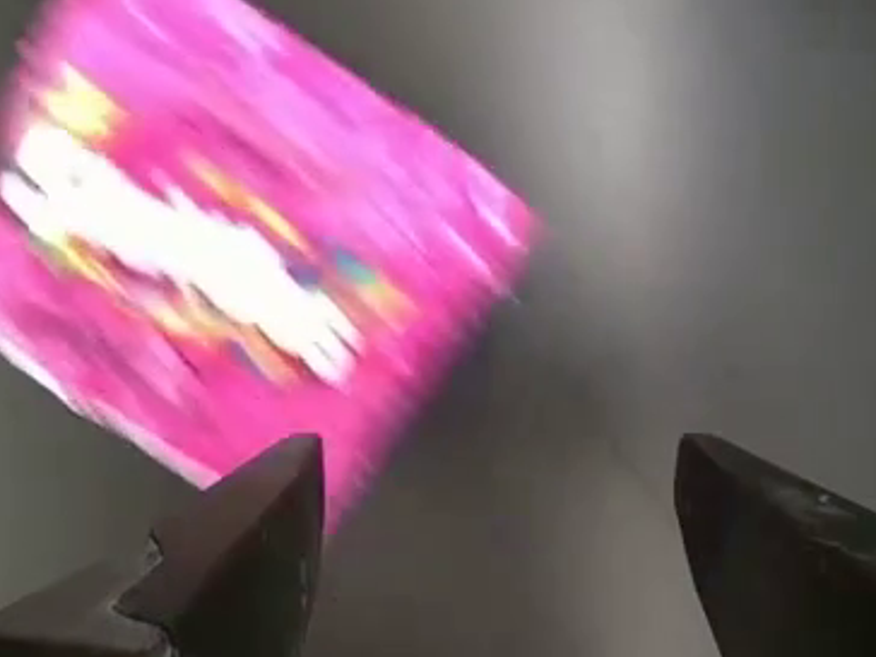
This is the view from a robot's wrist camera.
**Question:** I need the distance between the fingertips and the magenta packet.
**Answer:** Roughly 58 millimetres

